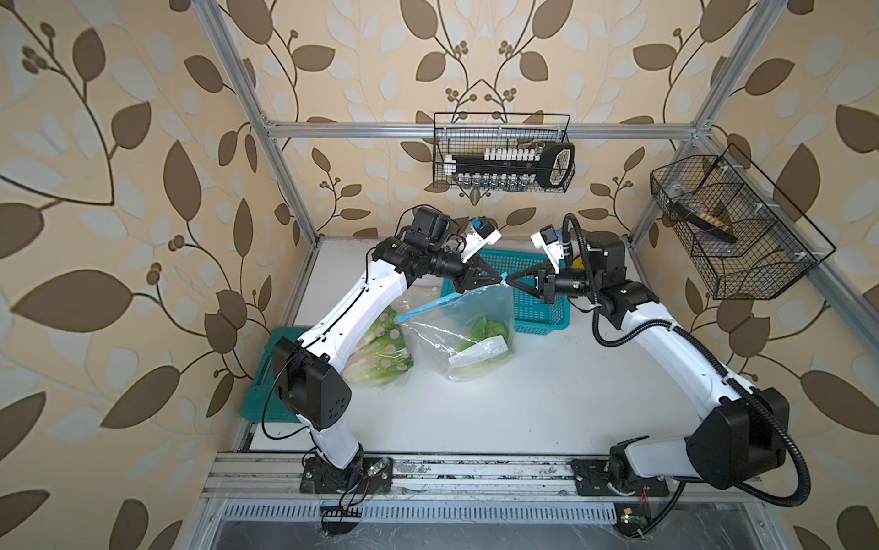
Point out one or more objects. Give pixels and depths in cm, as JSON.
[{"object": "dark tool in basket", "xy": [720, 233], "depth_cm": 76.4}]
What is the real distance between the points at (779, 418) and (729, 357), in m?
0.511
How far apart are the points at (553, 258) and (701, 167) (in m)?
0.625
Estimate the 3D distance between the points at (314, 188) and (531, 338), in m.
0.839
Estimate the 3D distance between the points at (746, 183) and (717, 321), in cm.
35.5
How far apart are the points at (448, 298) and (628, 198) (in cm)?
75.7
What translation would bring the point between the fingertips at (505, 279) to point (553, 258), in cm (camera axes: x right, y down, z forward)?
8.6, -4.3, -5.5
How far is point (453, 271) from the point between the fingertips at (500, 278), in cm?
11.9
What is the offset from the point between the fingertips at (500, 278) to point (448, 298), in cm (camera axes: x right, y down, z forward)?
-11.1, 4.4, 3.3
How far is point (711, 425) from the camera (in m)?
0.424
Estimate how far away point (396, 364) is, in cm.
84.6
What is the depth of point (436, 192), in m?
1.122
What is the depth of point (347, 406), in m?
0.514
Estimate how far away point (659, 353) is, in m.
0.513
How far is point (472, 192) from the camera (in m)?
1.113
